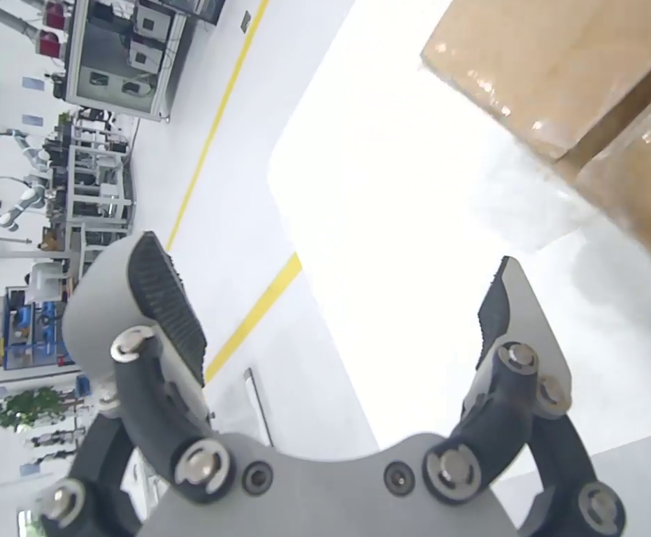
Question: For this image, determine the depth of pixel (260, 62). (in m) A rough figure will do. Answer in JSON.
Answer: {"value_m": 1.8}

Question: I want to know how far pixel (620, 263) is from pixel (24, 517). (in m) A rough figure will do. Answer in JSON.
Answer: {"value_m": 8.5}

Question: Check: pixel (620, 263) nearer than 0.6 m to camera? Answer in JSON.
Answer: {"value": true}

